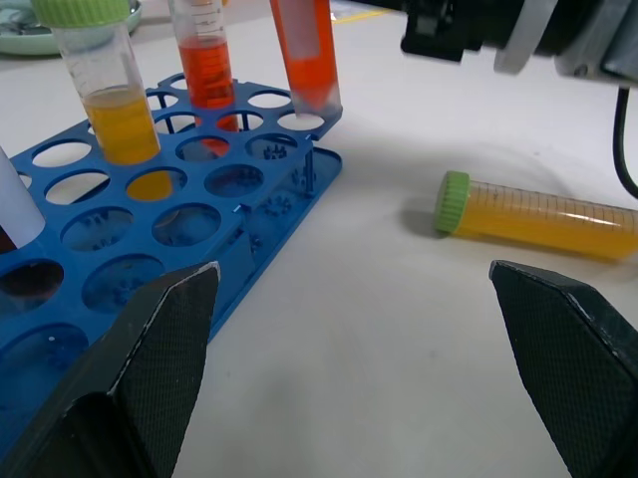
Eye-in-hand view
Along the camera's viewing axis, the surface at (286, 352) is 7 inches out.
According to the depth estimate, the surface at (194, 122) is 10 inches from the camera.
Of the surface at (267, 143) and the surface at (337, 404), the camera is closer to the surface at (337, 404).
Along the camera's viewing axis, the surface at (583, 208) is 8 inches out.
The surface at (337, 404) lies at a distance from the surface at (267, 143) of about 6 inches.
